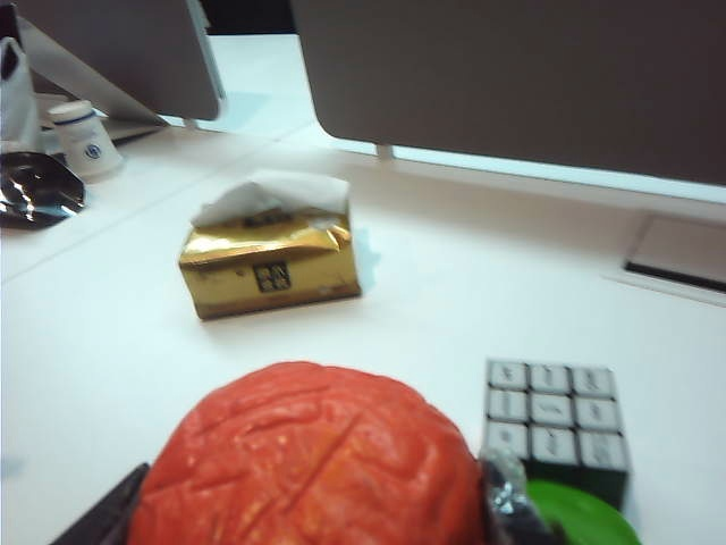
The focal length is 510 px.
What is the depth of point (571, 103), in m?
0.479
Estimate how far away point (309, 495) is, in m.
0.078
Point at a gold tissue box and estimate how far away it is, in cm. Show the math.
Position in the image: (270, 260)
Edge pixels: (182, 273), (351, 247)
Size in the image = sqrt((351 - 182)^2 + (273 - 247)^2) = 171 px
Real size ≈ 13.1 cm
Depth = focal length * real size / size in the image = 510 * 13.1 / 171 = 39.1 cm
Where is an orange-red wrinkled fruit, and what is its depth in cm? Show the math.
Position in the image: (301, 453)
Edge pixels: (161, 453), (469, 453)
Size in the image = 469 - 161 = 308 px
Real size ≈ 5.5 cm
Depth = focal length * real size / size in the image = 510 * 5.5 / 308 = 9.1 cm
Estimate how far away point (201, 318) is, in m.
0.421
